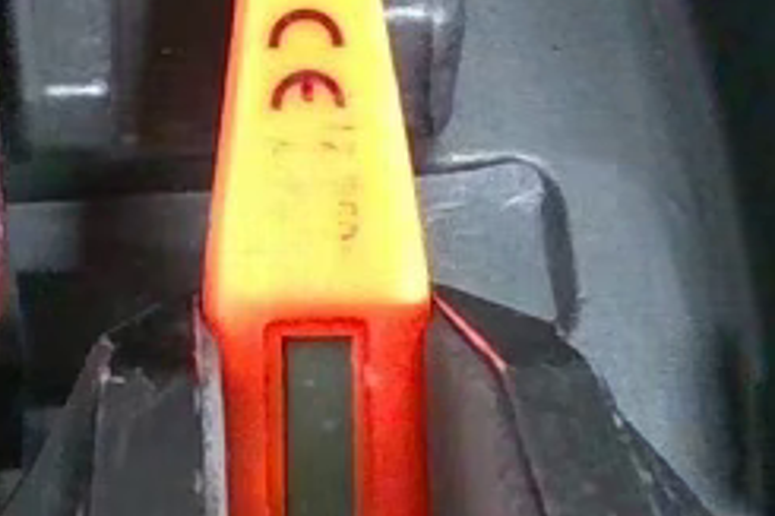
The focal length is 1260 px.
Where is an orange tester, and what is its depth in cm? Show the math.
Location: (295, 428)
Edges: (221, 353), (423, 346)
Span in pixels = √((423 − 221)² + (353 − 346)²) = 202 px
Physical span ≈ 1.4 cm
Distance from the camera = focal length × physical span / span in pixels = 1260 × 1.4 / 202 = 8.7 cm
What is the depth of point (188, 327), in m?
0.09
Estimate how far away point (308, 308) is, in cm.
8.7
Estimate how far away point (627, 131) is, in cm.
13.1
